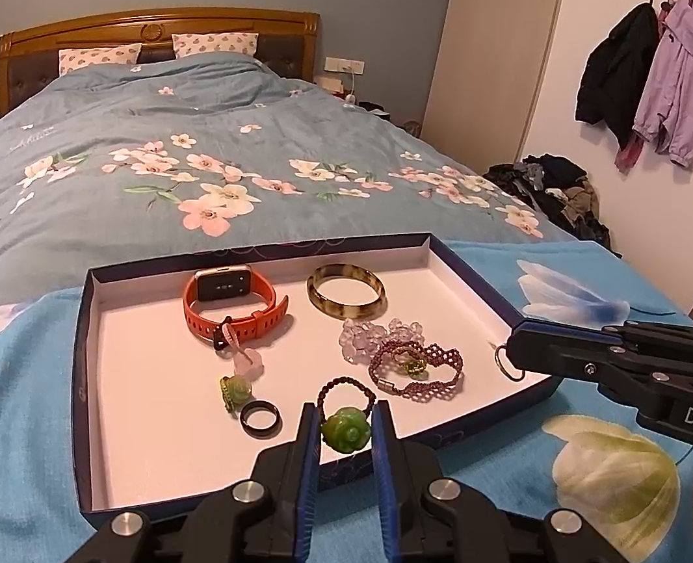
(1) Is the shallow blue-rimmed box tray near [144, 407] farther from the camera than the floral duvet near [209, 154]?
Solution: No.
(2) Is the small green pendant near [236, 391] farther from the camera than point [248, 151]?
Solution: No.
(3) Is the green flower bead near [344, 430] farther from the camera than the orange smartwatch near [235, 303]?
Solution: No.
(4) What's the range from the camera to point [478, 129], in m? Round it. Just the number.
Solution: 2.16
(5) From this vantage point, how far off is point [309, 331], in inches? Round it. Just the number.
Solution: 11
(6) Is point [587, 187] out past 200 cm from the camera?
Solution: No.
